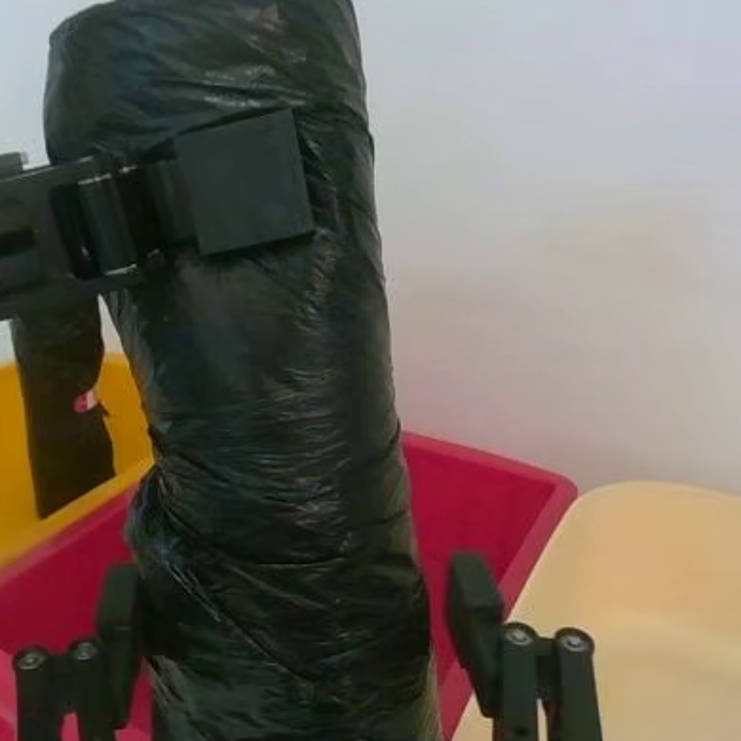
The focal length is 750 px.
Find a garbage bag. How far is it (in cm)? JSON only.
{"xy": [59, 344], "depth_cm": 39.9}
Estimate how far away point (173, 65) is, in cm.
10.8
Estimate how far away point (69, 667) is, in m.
0.143
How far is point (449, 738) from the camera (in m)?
0.215
